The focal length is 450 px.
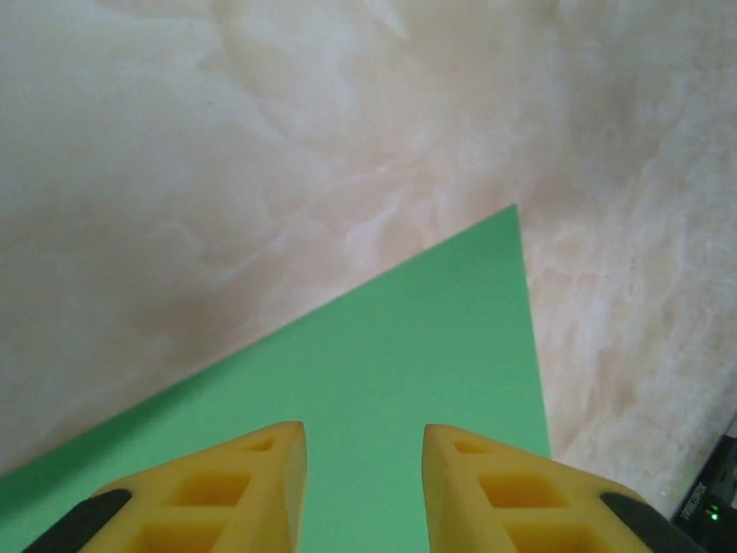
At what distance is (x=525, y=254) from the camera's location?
0.18m

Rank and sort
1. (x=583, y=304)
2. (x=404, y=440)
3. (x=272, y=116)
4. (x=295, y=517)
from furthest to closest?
(x=583, y=304), (x=404, y=440), (x=272, y=116), (x=295, y=517)

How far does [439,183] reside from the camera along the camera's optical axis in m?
0.15

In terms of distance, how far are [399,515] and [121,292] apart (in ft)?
0.39

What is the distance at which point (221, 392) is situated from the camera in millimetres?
111

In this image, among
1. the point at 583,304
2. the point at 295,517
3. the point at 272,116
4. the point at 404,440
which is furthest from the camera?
the point at 583,304

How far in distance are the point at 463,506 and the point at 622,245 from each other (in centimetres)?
22.1

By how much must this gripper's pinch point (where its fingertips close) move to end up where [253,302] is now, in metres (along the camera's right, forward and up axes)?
(-0.028, 0.020, 0.029)

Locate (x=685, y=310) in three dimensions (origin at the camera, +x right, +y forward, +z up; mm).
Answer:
(226, 312, -21)

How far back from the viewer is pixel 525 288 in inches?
7.34

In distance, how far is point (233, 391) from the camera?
0.370ft

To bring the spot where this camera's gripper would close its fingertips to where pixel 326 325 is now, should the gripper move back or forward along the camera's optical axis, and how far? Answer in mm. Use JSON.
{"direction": "forward", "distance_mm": 34}

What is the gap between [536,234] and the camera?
7.34 inches

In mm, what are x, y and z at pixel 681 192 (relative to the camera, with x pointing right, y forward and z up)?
(199, 279, 54)

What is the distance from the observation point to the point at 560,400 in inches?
8.52

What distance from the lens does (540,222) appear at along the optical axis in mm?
187

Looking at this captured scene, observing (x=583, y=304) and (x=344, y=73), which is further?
(x=583, y=304)

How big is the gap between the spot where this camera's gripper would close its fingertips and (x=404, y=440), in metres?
0.07

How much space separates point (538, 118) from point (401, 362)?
111mm

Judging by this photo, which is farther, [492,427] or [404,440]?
[492,427]

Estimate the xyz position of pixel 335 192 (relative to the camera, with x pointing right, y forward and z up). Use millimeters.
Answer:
(-7, 124, 24)

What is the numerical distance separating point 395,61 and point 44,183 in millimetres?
95

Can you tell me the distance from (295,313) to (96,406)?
0.05 meters

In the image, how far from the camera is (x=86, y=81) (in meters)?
0.09

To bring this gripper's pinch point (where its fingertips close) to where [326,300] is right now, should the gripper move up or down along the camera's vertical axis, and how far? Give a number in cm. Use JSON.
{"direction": "up", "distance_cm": 2.9}

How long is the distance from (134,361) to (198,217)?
35mm
